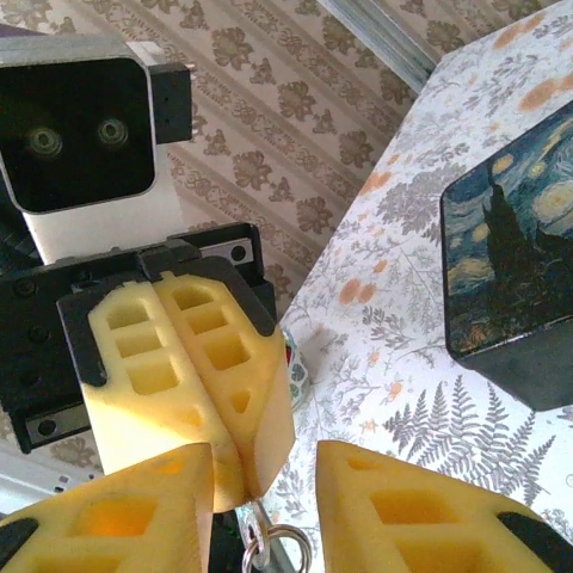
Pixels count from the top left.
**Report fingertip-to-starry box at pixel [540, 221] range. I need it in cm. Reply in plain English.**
Estimated at 27.8 cm.

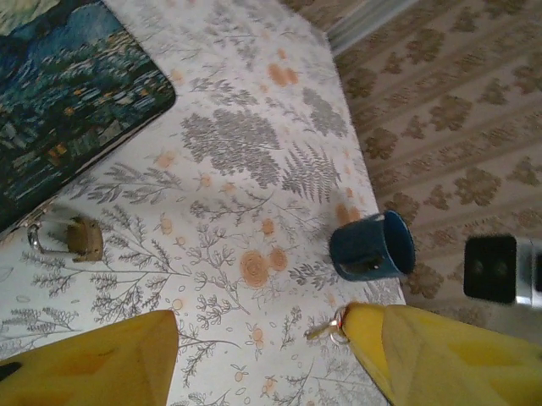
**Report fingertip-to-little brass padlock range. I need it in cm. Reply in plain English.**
Estimated at 17.7 cm.

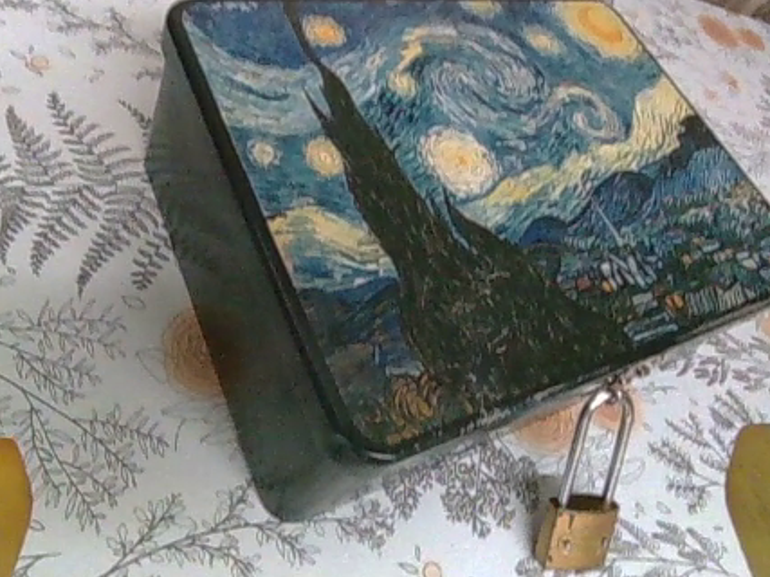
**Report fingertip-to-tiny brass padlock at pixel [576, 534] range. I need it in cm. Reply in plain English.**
Estimated at 20.9 cm.

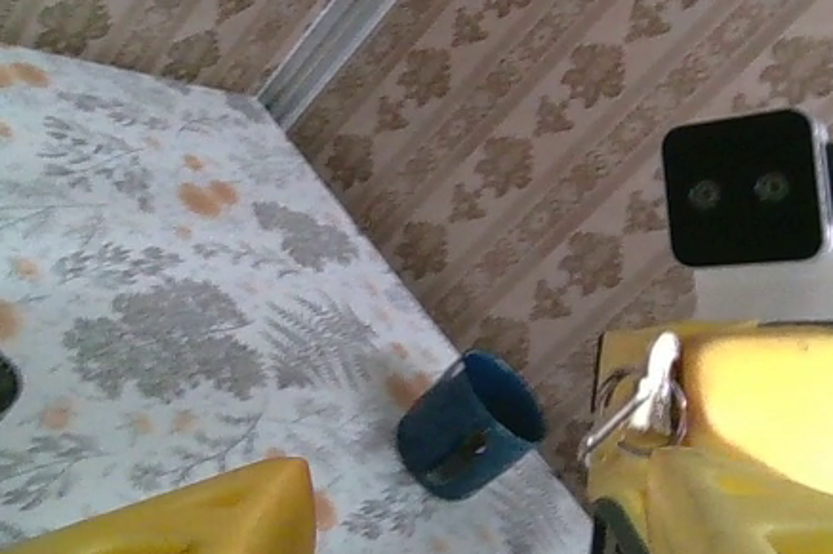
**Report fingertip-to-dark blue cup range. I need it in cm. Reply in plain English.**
Estimated at 44.6 cm.

